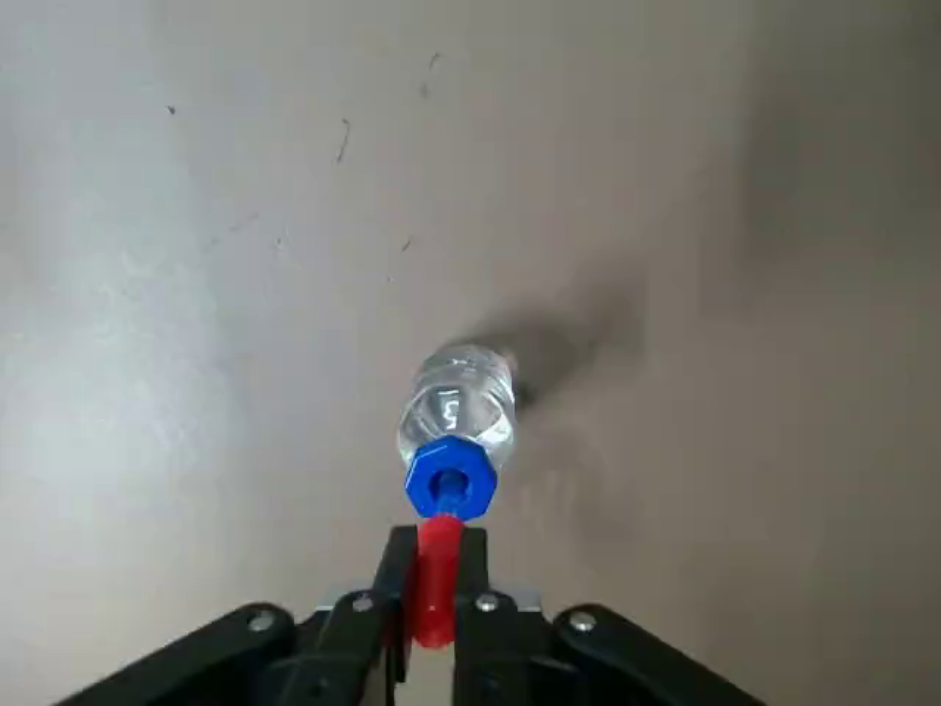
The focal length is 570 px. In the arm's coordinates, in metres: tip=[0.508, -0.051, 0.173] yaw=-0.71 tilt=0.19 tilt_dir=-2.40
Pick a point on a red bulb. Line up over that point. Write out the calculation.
Red bulb: pixel (437, 581)
Spot straight below the gripper: (454, 444)
Offset right in the picture: about 0.001 m
Offset up in the picture: about 0.008 m (measured parallel to the ground, though from here the point appears below the landing spot)
Picture right, in the arm's axes = (cos(yaw), sin(yaw)) = (cos(-0.71), sin(-0.71)) = (0.758, -0.652)
Picture up, in the arm's axes = (-sin(yaw), cos(yaw)) = (0.652, 0.758)
Move = offset right * picture right + offset up * picture up = 0.001 * (0.758, -0.652) + 0.008 * (0.652, 0.758) = (0.006, 0.005) m
Goal = tip + move = (0.508, -0.051) + (0.006, 0.005) = (0.514, -0.046) m
Length of the move = sqrt(0.006^2 + 0.005^2) = 0.008 m
Lined up before the move (within 0.02 m)? 0.008 < 0.02, so yes
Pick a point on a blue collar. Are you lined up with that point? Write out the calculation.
Blue collar: pixel (449, 477)
Spot straight below the gripper: (454, 444)
Offset right in the picture: about -0.003 m
Offset up in the picture: about -0.015 m
Picture right, in the arm's axes = (cos(yaw), sin(yaw)) = (cos(-0.71), sin(-0.71)) = (0.758, -0.652)
Picture up, in the arm's axes = (-sin(yaw), cos(yaw)) = (0.652, 0.758)
Move = offset right * picture right + offset up * picture up = -0.003 * (0.758, -0.652) + (-0.015) * (0.652, 0.758) = (-0.012, -0.009) m
Goal = tip + move = (0.508, -0.051) + (-0.012, -0.009) = (0.496, -0.060) m
Length of the move = sqrt((-0.012)^2 + (-0.009)^2) = 0.015 m
Lined up (within 0.02 m)? 0.015 < 0.02, so yes
